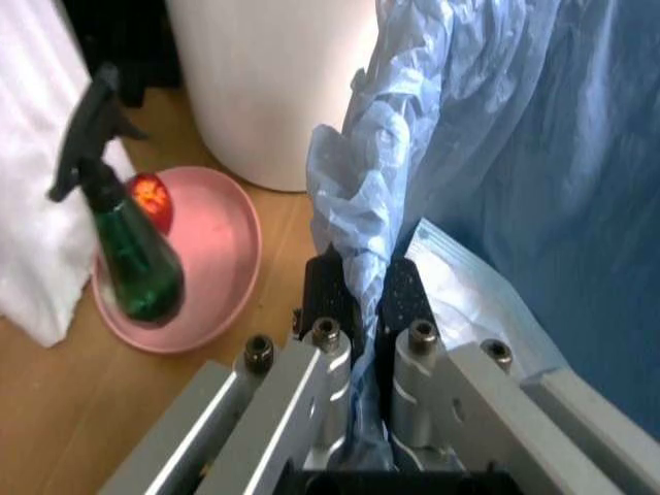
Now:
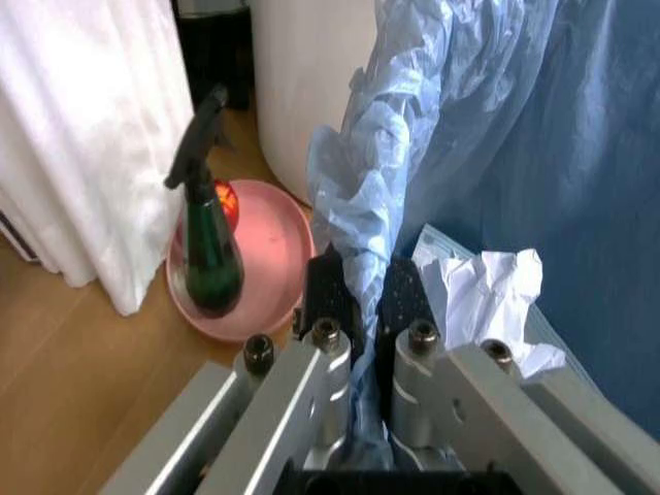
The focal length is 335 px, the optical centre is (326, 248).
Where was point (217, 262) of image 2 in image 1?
[146, 269]
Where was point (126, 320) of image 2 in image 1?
[50, 351]
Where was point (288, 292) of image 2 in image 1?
[237, 286]
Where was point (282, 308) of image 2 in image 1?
[230, 305]
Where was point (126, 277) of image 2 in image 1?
[39, 305]
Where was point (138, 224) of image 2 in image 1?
[47, 240]
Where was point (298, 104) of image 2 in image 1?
[224, 73]
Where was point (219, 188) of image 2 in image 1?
[142, 183]
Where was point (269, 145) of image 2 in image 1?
[203, 124]
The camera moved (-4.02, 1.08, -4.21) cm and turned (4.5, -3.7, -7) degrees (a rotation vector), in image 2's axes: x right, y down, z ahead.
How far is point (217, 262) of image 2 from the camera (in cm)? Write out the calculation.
Same point in image 1: (146, 269)
Lens distortion: small
With the camera's turn undone = (146, 269) rotated by (-4.5, 3.7, 7) degrees = (169, 274)
Parallax in x = 169 - 217 = -48 px
Pixels from centre = 169 - 326 = -157 px
Depth = (focal length * move right - pixels from centre * move ahead) / parallax = (335 * (-4.02) - (-157) * (-4.21)) / (-48) = (-1346.7 - 660.97) / (-48) = -2007.67 / (-48) = 41.8 cm
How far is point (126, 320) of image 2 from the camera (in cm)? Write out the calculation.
Same point in image 1: (50, 351)
Lens distortion: small, but non-square pixels can throw off triangulation
Depth: about 45.1 cm
